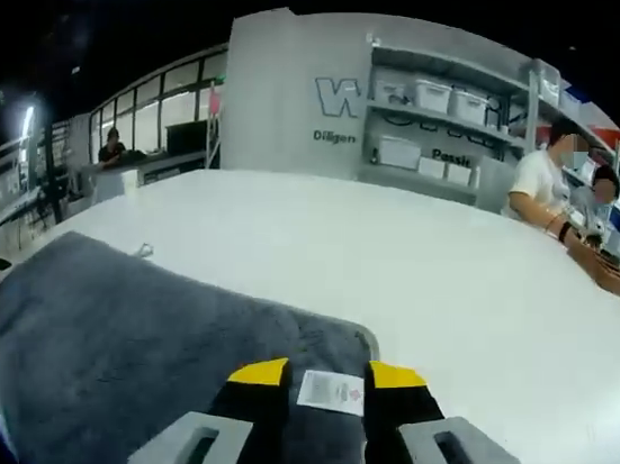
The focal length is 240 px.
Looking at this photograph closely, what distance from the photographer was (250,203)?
1.823 feet

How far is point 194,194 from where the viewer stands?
635 mm

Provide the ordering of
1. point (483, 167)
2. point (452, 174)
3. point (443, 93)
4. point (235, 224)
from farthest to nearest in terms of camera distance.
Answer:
1. point (452, 174)
2. point (443, 93)
3. point (483, 167)
4. point (235, 224)

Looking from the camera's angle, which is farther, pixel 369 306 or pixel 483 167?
pixel 483 167

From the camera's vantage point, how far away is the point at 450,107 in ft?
4.983

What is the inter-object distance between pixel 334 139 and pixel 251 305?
8.235ft

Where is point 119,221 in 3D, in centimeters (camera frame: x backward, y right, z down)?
(-43.6, -45.4, -3.7)

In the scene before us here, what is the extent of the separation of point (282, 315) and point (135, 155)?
2918 mm

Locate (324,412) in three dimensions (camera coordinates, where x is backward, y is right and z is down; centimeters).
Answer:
(-12.6, 0.9, 12.0)

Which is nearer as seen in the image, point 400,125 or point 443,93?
point 443,93

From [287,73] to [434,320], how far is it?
2842 mm

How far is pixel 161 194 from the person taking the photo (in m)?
0.647

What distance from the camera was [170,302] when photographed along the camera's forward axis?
216 mm

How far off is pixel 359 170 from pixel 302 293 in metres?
1.905

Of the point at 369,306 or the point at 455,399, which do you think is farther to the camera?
the point at 369,306

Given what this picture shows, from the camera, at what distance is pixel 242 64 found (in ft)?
7.433

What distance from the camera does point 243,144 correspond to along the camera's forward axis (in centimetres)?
263.9

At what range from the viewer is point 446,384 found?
0.144 meters

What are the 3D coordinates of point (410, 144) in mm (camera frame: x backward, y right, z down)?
(-1913, 884, -807)

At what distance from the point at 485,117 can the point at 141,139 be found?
5.639 m

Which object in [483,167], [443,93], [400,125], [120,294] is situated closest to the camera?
[120,294]

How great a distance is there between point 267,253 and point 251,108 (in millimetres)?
2677

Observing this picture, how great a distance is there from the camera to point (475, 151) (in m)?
2.017
